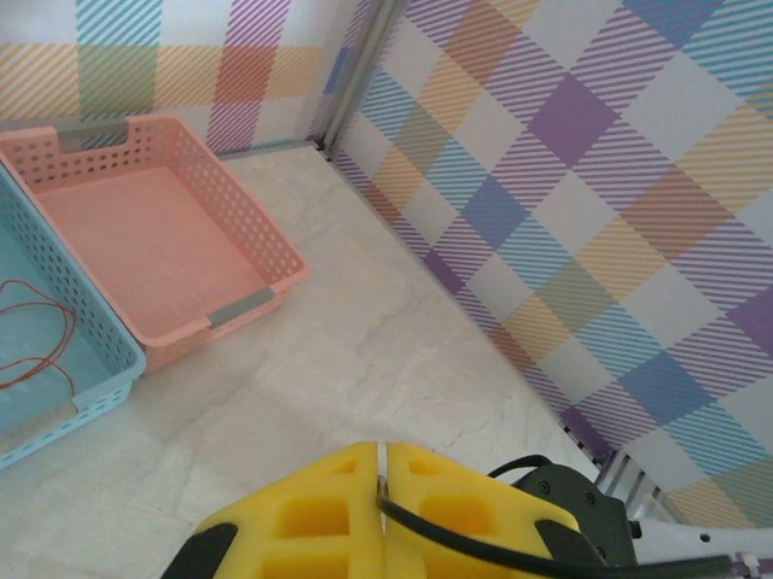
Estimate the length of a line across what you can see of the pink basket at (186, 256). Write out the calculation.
Physical size ≈ 29.2 cm
Edges: (91, 123), (235, 328)
Size in pixels = √((235 - 91)² + (328 - 123)²) = 251 px
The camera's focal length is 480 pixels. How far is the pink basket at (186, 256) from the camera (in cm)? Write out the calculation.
Depth = focal length × physical size / size in pixels = 480 × 29.2 / 251 = 55.8 cm
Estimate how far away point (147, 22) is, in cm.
52.3
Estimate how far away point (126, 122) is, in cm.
56.9
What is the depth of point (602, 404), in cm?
72.5
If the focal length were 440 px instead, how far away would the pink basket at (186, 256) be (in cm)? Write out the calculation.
Depth = focal length × physical size / size in pixels = 440 × 29.2 / 251 = 51.2 cm
